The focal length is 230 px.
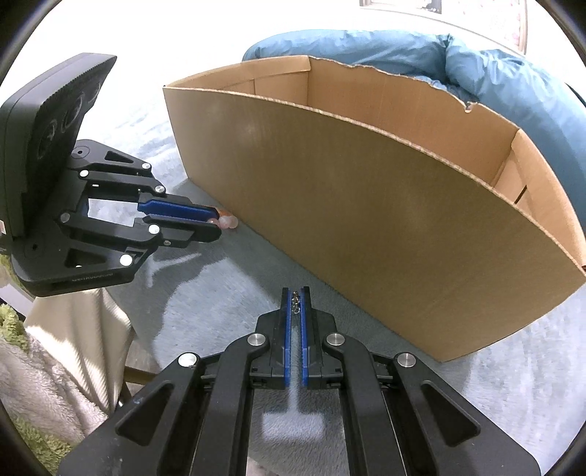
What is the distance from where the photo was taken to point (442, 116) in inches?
7.37

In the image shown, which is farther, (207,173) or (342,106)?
(342,106)

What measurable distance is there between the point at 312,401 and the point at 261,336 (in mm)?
61

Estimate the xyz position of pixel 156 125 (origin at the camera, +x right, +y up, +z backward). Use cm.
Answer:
(-29.1, 23.6, -34.6)

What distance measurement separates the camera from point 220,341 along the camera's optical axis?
12.4cm

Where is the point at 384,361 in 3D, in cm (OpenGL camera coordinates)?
(3.1, -4.5, -7.0)

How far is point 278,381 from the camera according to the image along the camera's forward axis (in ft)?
0.213

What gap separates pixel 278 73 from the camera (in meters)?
0.231

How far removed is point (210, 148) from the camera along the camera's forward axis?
5.46 inches

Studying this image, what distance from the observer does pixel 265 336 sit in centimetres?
8.0

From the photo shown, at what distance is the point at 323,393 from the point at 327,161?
117mm

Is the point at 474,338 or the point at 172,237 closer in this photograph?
the point at 474,338

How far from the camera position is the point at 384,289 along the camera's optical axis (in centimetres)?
10.4

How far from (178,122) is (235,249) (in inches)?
4.81

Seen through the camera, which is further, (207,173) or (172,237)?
(207,173)

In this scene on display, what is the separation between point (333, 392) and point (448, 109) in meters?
0.285

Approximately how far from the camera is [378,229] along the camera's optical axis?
0.082 m

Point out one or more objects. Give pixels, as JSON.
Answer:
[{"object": "shaggy green rug", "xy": [11, 322]}]
